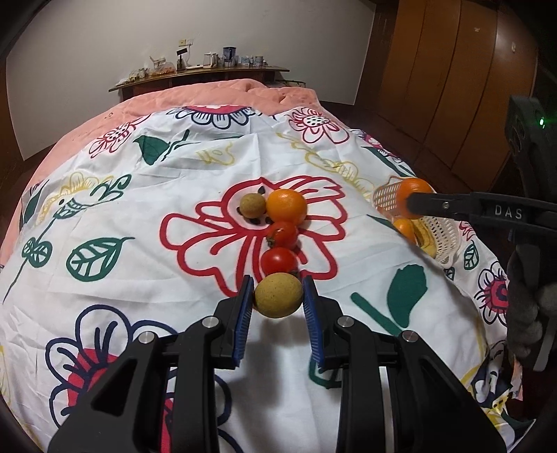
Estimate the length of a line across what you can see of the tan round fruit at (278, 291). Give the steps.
Physical size ≈ 2.5 cm
Opposite edges: (278, 272), (278, 318)
Apparent size = 318 − 272 = 46 px
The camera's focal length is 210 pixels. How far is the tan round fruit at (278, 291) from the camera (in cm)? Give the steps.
Distance = focal length × physical size / apparent size = 210 × 2.5 / 46 = 11.4 cm
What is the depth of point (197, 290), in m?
0.141
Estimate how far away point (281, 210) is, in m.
0.201
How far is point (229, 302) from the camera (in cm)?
9.6
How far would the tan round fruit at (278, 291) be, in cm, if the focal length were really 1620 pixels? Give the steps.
Distance = focal length × physical size / apparent size = 1620 × 2.5 / 46 = 88.0 cm
